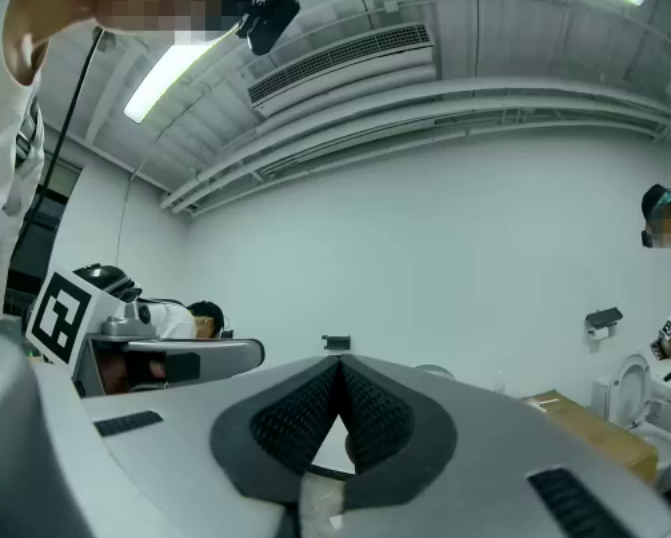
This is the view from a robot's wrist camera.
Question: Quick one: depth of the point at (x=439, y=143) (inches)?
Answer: In camera coordinates, the point at (x=439, y=143) has a depth of 51.8 inches.

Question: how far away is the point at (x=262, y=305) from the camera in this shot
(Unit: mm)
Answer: Relative to the camera, the point at (x=262, y=305) sits at a depth of 1647 millimetres.

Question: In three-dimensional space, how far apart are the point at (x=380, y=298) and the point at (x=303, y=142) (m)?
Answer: From the point at (x=380, y=298) to the point at (x=303, y=142) it is 1.298 metres.

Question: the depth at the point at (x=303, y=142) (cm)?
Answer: Looking through the camera, the point at (x=303, y=142) is about 139.3 centimetres away.

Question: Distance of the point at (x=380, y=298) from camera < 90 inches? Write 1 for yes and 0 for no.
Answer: 1

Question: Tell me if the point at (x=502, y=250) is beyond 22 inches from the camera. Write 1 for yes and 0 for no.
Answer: 1

